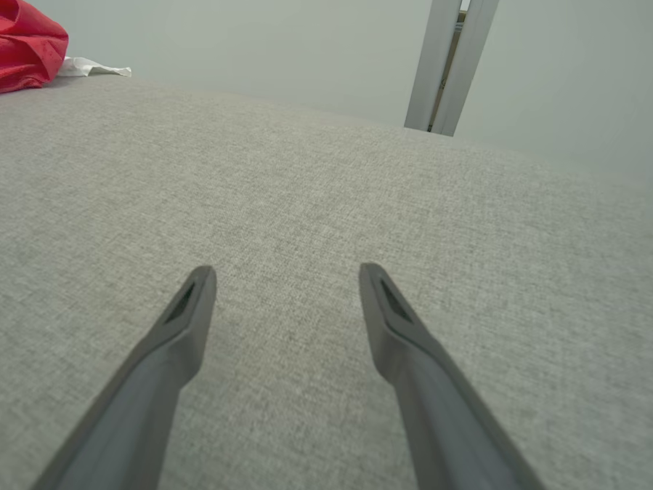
[request] Depth of pixel x=120, y=101 from the viewer?
A) 1048 millimetres
B) 529 millimetres
C) 267 millimetres
D) 135 millimetres
[reply] C)
[request] How much distance separates the camera from the metal post @ x=452, y=59?
A) 248 millimetres
B) 525 millimetres
C) 1111 millimetres
D) 117 millimetres
[reply] B)
[request] Camera-to-pixel x=330, y=325 range?
A) 115 millimetres
B) 71 millimetres
[reply] A)
[request] How far back from the lens is pixel x=104, y=253?
A) 253 millimetres
B) 500 millimetres
C) 65 millimetres
D) 128 millimetres
[reply] D)
[request] Who's closer to the camera, pixel x=300, y=201 or pixel x=242, y=354?
A) pixel x=242, y=354
B) pixel x=300, y=201
[reply] A)
[request] How far back from the lens is pixel x=633, y=405?
A) 443 millimetres
B) 108 millimetres
C) 219 millimetres
D) 53 millimetres
[reply] B)
[request] Does pixel x=332, y=278 fall at a range of less than 300 millimetres from the camera?
A) No
B) Yes
[reply] B)
[request] Q: distance between pixel x=242, y=354 and the metal post @ x=452, y=59?
A) 2350 millimetres
B) 4862 millimetres
C) 1135 millimetres
D) 549 millimetres
[reply] D)
